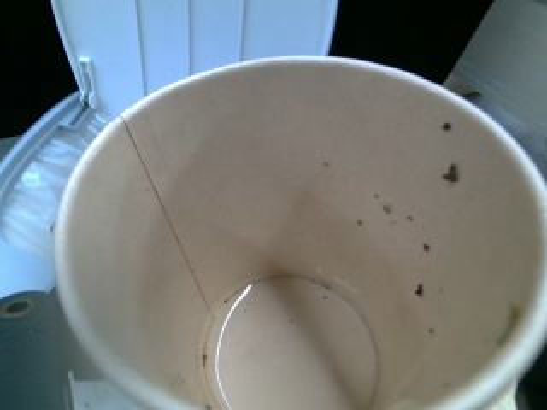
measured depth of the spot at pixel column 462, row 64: 1587 mm
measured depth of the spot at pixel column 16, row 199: 207 mm
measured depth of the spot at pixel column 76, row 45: 229 mm
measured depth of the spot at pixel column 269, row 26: 211 mm
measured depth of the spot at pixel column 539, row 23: 1317 mm
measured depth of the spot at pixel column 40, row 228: 222 mm
